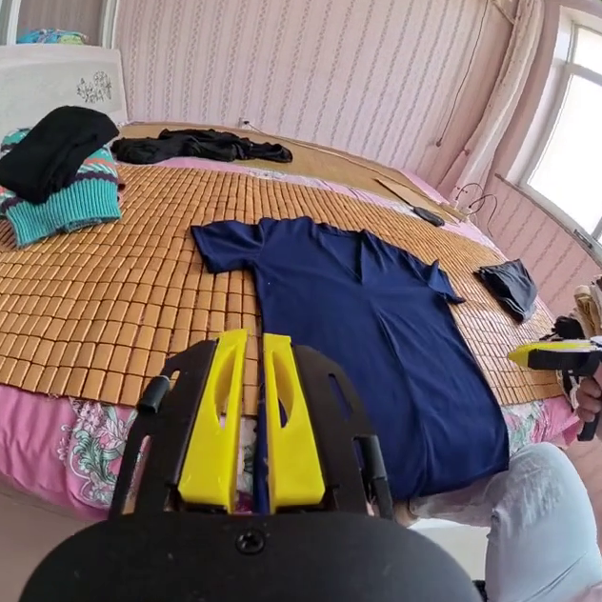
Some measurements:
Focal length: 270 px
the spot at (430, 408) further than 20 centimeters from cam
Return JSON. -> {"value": true}
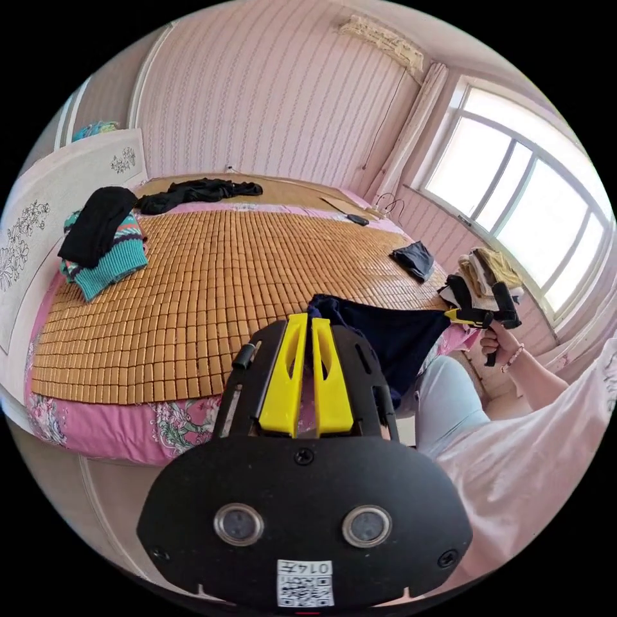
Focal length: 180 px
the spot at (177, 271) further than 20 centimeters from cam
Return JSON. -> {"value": true}
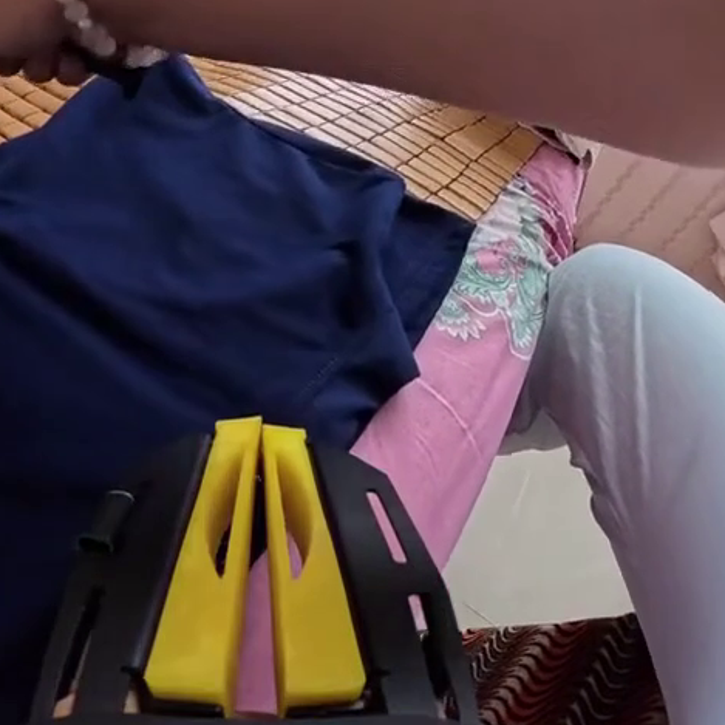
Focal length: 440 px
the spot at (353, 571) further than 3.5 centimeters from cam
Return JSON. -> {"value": true}
